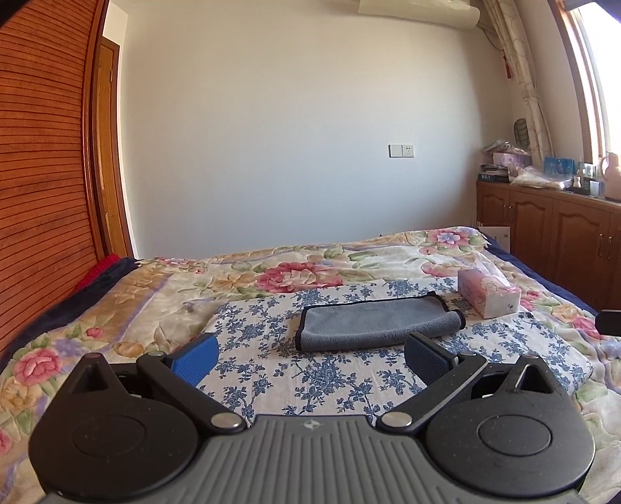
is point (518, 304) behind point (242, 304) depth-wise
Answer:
no
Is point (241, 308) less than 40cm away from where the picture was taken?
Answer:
no
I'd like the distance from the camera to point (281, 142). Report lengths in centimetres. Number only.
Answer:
165.0
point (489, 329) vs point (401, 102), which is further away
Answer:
point (401, 102)
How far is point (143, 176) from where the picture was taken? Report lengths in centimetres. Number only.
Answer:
164.9
